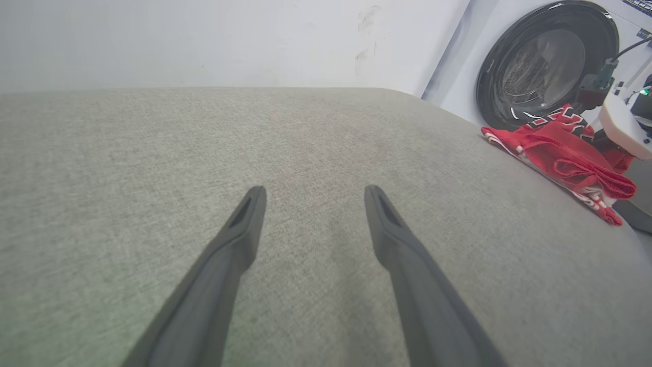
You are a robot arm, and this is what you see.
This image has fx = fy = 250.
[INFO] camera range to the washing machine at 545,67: 36.1in
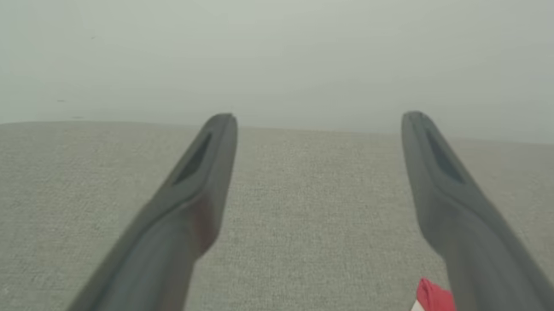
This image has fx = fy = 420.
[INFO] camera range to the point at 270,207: 14.6in
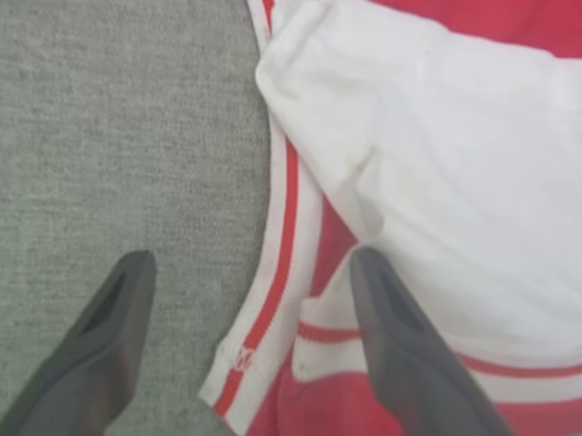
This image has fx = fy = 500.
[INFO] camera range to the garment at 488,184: 6.0in
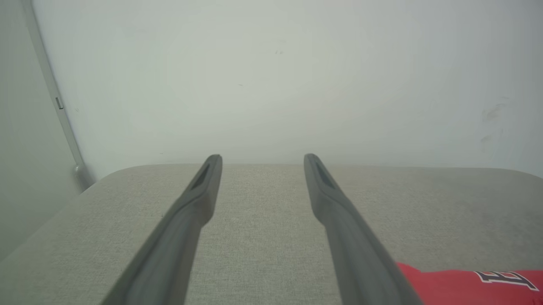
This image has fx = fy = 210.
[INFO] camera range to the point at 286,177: 17.2in
